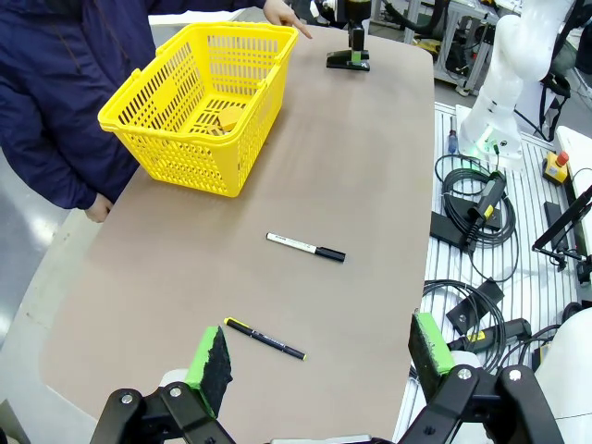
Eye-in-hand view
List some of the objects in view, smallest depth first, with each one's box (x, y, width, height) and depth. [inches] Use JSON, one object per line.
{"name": "black marker with yellow", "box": [225, 317, 81, 44], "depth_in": 19.2}
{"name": "white marker with black cap", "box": [266, 233, 80, 30], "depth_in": 21.5}
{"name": "yellow plastic basket", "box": [99, 22, 199, 175], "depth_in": 24.3}
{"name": "yellow block", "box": [218, 106, 25, 26], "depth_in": 27.0}
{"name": "blue screwdriver", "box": [448, 117, 10, 37], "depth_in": 34.8}

